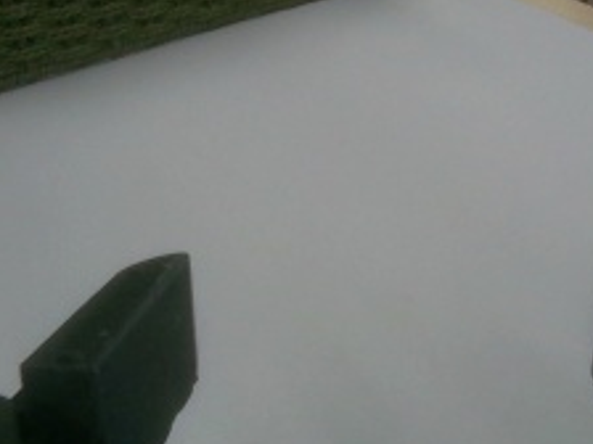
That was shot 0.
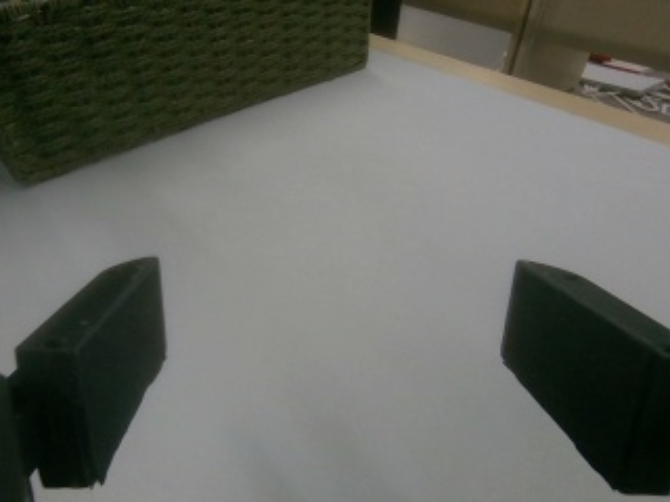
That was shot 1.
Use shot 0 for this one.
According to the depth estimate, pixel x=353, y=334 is twenty-three centimetres from the camera.
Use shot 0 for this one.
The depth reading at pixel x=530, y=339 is twenty-two centimetres.
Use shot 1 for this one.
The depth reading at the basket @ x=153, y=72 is thirty-five centimetres.
